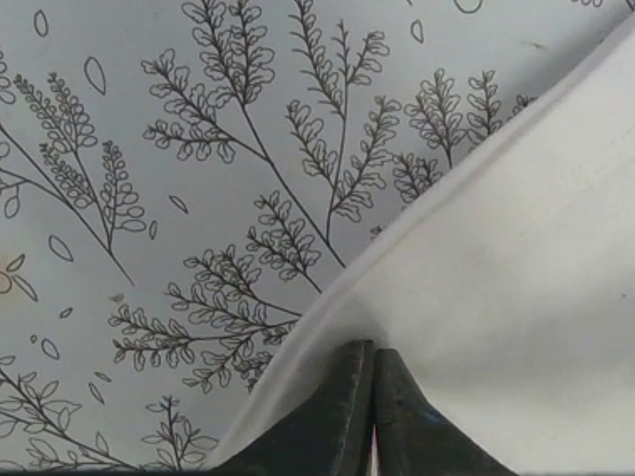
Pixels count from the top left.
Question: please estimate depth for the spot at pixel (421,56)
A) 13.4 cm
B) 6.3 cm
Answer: A

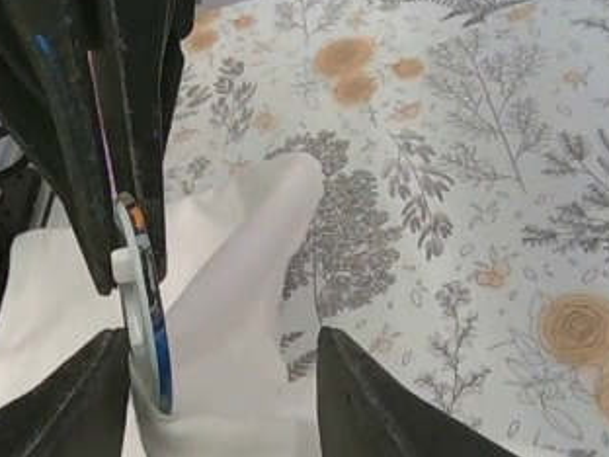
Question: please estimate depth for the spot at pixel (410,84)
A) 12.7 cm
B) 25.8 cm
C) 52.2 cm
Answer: C

